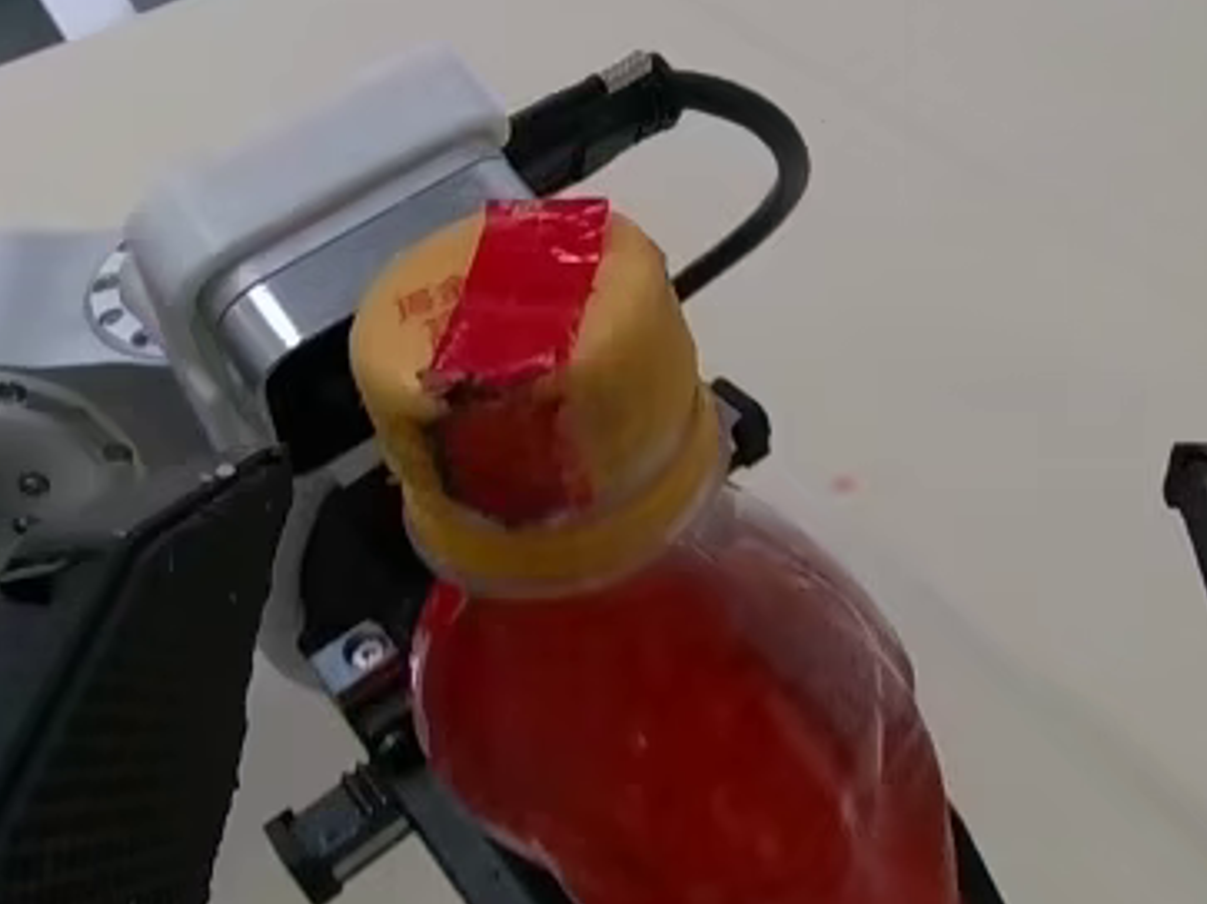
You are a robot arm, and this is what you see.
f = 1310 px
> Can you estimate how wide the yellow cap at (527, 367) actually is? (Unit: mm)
26 mm
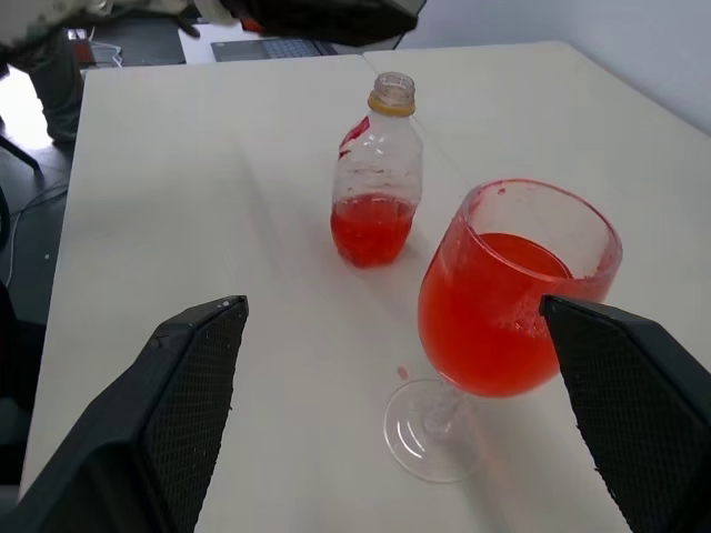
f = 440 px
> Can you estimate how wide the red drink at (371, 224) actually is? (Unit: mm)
61 mm
